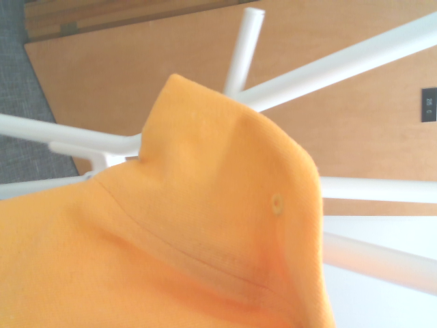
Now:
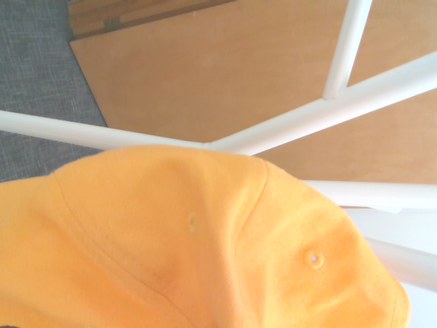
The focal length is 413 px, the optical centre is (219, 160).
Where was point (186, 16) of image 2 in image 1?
[143, 25]
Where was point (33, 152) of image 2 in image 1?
out of view
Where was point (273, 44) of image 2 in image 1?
[226, 57]
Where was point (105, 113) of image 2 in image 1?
[58, 117]
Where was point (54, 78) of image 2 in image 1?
[6, 79]
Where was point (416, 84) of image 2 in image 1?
[290, 90]
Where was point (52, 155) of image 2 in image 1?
[0, 157]
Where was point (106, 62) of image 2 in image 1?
[60, 66]
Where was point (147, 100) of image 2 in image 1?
[101, 106]
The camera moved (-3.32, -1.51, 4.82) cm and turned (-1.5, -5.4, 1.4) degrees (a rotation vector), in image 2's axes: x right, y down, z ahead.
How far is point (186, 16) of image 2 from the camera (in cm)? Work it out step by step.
In image 1: (143, 25)
Lens distortion: small
Without the rotation = (143, 25) rotated by (1.5, 5.4, -1.4) degrees = (179, 16)
Shift in x = 179 − 186 = -7 px, too small to triangulate
Depth by eye ≈ 156.5 cm
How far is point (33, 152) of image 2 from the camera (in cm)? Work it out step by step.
In image 1: out of view, so can't triangulate
Depth by eye ≈ 160.2 cm
